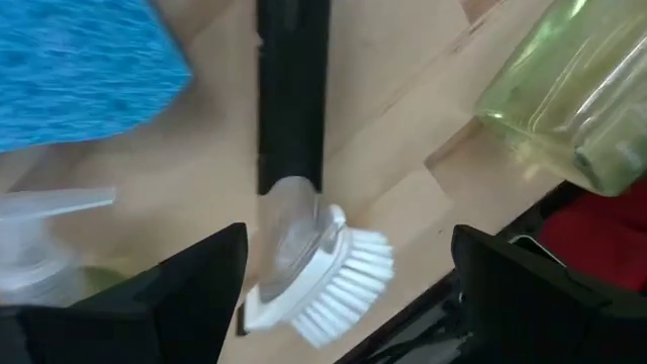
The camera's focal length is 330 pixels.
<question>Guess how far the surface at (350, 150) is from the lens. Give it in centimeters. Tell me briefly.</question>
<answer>Estimated at 16.5 centimeters.</answer>
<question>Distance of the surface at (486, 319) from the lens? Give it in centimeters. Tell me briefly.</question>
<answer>8.8 centimeters, roughly.</answer>
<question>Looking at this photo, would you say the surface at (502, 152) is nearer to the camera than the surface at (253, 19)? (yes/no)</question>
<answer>no</answer>
